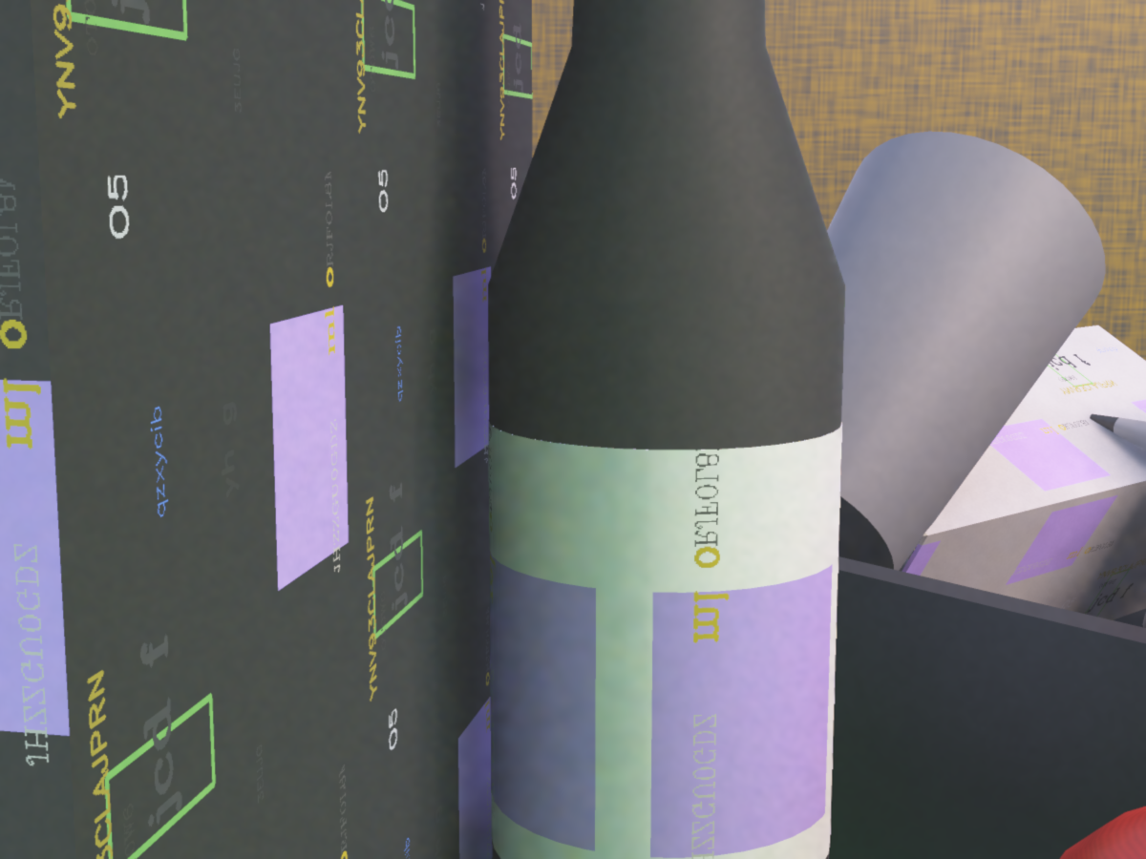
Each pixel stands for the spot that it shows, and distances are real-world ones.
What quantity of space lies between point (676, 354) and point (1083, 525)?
27.3cm

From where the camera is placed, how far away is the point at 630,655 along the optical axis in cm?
25.2

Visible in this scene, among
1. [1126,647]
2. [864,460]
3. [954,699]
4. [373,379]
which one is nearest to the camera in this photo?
[373,379]

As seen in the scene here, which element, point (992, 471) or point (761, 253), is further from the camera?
point (992, 471)

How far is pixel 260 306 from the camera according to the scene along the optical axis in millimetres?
189

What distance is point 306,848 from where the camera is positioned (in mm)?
211

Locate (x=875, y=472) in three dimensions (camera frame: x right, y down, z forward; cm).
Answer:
(7.4, 1.1, 39.5)

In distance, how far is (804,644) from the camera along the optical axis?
26.1 cm

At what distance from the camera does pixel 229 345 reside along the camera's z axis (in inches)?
7.12

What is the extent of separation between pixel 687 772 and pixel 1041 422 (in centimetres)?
27.6

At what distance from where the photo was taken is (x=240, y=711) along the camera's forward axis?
18.7cm

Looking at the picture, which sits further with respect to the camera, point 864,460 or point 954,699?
point 864,460

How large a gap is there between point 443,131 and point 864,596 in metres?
0.133

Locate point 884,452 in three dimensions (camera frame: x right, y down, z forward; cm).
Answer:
(7.7, 0.6, 39.7)

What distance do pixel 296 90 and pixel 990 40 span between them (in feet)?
2.241

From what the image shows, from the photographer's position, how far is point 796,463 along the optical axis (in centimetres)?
25.4

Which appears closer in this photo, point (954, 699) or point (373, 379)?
point (373, 379)

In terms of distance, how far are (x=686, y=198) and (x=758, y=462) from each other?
0.139 ft

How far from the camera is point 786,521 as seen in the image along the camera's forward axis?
0.254m

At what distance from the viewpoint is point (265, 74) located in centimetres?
18.9

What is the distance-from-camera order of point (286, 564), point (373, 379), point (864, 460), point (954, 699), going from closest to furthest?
point (286, 564), point (373, 379), point (954, 699), point (864, 460)

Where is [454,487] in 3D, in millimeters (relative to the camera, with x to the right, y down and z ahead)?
(-20, 10, 277)

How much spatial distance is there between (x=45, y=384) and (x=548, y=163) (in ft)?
0.419
